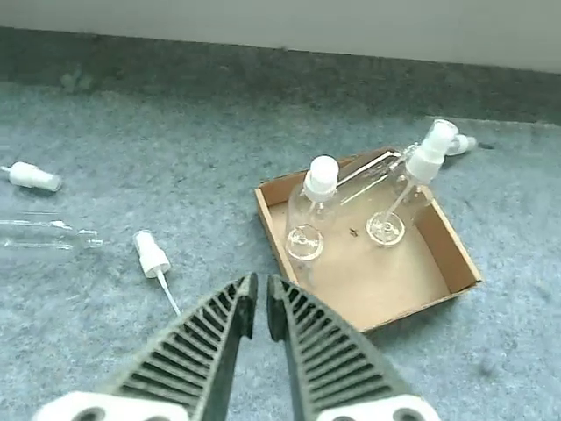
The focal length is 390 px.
Find the real distance, not the image one, between the surface at (236, 30) and the surface at (181, 172). I need it in millimeters. Roughly is fine. Tell me briefly.

Somewhere around 201mm.

Find the real distance, not the image one, between the surface at (137, 232) and the surface at (26, 231). I need it in millimeters. Roughly is fine. Tell me briefly.

Somewhere around 111mm.

Find the real distance, not the image one, between the surface at (369, 159) and the surface at (533, 225). I need it in millimeters. Roughly is fine. Tell me briefly.

Somewhere around 184mm.

Please report the distance between the lens and the surface at (533, 225). I need it in millimeters. Roughly is fine. Tell me briefly.

About 404mm from the camera.

Which sits closer to the camera, the surface at (26, 231) or the surface at (236, 30), in this frame? Answer in a sentence.

The surface at (26, 231) is in front.

Tell me the distance from the viewpoint to the surface at (89, 203). I need it in millimeters. Roughly is fine. Answer in a sentence.

The camera is 394mm from the surface at (89, 203).

How far is the surface at (137, 232) from me, looking through this camera? I need it in millimeters. Roughly is fine. Answer in a sentence.

It's roughly 364mm from the lens.

